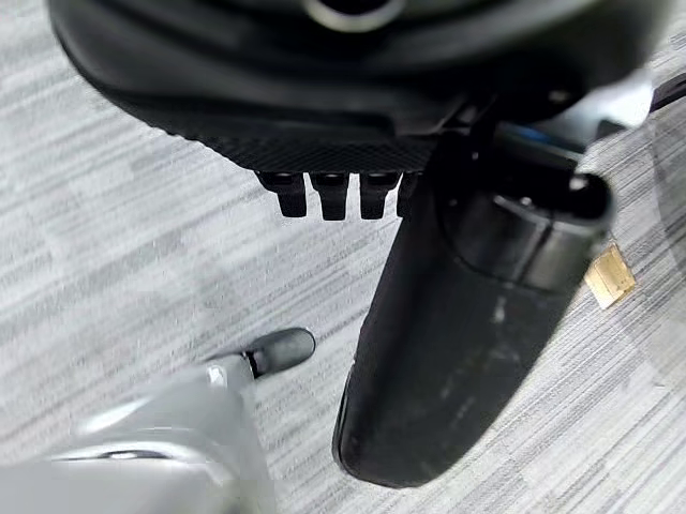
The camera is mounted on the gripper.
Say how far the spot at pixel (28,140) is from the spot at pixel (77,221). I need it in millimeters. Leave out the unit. 161
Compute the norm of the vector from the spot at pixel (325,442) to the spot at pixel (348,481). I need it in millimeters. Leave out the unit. 87
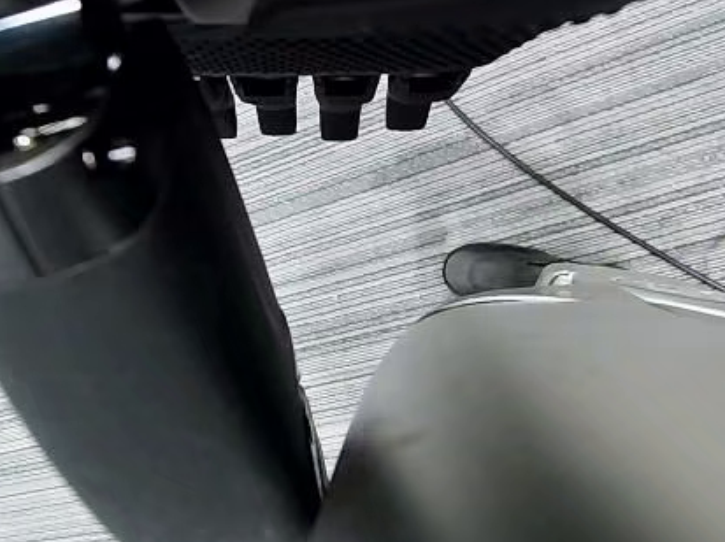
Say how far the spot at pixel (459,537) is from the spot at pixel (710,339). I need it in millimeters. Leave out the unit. 95
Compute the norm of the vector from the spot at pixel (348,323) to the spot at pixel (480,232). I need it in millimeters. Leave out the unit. 193
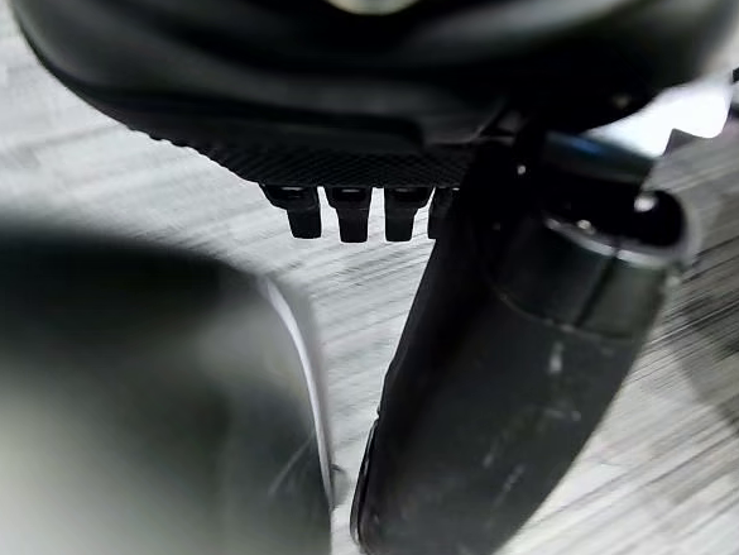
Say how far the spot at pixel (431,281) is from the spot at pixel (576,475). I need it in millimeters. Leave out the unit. 778
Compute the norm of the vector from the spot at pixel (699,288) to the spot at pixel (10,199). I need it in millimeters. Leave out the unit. 1235
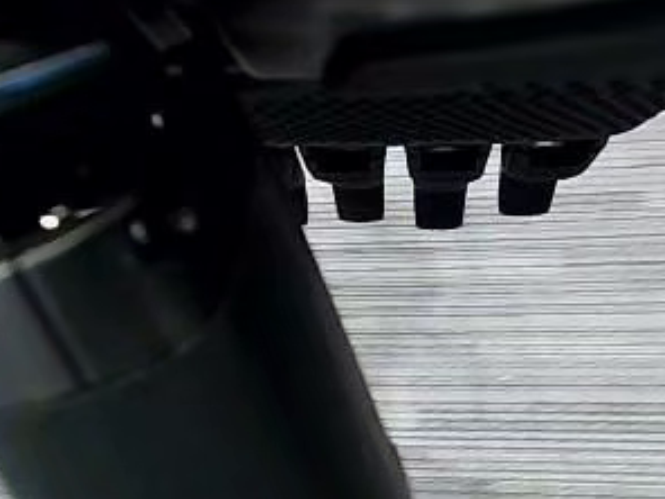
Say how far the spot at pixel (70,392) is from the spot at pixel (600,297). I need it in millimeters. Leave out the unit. 606
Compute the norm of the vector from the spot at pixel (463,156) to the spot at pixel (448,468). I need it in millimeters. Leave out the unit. 520
